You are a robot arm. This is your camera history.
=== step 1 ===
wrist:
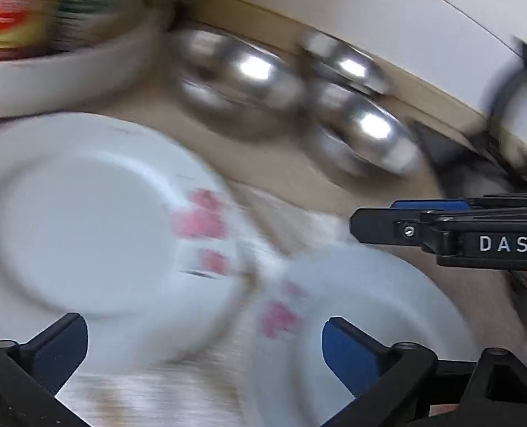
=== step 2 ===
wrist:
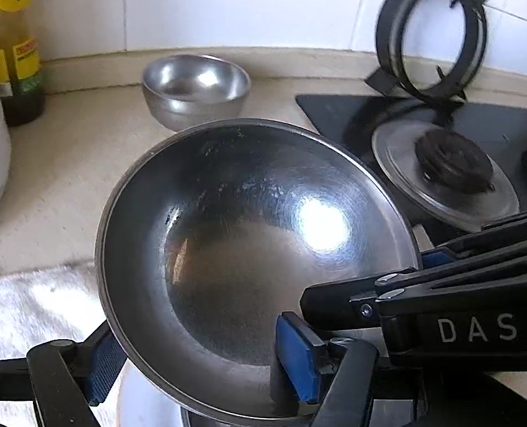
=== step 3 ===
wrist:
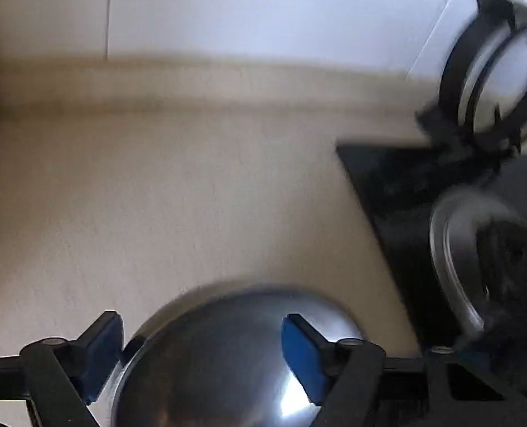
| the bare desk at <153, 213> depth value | 29.3 cm |
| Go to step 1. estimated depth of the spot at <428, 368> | 9.1 cm |
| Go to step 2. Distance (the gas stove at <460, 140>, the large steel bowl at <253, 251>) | 40.2 cm |
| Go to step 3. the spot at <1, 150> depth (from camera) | 28.7 cm |
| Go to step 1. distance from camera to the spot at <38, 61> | 21.5 cm |
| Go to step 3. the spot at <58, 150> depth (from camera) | 30.3 cm |
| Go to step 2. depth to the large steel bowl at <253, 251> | 16.5 cm |
